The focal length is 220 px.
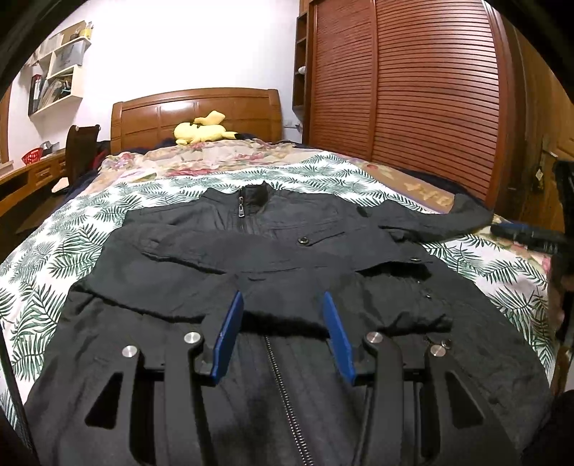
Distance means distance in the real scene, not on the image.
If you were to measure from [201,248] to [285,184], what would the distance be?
40.8 cm

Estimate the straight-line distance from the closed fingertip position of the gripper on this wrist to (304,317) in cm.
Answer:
6.7

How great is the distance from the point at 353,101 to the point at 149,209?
1.198 meters

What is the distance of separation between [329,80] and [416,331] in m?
1.561

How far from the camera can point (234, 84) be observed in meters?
1.516

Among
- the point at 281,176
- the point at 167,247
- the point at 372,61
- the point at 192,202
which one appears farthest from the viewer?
the point at 372,61

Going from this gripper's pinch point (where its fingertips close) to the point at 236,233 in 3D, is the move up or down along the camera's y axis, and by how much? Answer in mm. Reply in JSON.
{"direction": "up", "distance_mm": 43}

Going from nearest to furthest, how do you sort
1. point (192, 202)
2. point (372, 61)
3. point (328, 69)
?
1. point (192, 202)
2. point (372, 61)
3. point (328, 69)

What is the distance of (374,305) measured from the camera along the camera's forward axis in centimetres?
20.0

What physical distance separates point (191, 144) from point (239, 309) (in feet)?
4.917

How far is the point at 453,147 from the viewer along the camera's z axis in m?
0.609

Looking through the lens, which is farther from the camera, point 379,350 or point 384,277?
point 384,277

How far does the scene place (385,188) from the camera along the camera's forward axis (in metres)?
0.619

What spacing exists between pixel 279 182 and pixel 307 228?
31.0 centimetres

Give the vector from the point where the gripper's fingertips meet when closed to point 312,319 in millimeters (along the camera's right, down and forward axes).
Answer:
(24, 36, 52)

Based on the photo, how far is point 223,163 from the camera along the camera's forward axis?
102.2 centimetres

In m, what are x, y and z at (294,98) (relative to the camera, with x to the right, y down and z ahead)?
(0.084, -1.307, 1.752)

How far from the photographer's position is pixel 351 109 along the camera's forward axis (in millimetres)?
1093

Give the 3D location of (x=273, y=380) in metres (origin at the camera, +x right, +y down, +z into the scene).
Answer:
(-0.009, 0.106, 0.140)

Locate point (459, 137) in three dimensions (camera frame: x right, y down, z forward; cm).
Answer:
(65.3, -38.0, 56.9)

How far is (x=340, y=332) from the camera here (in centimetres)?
8.4

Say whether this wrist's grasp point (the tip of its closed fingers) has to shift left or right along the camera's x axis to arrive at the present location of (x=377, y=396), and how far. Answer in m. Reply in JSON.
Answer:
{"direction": "right", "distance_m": 0.027}

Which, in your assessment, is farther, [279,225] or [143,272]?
[279,225]

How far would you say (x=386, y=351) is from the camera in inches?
2.65

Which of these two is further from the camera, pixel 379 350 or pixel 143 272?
pixel 143 272

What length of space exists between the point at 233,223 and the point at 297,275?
19.5 centimetres

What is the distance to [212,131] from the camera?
4.550ft
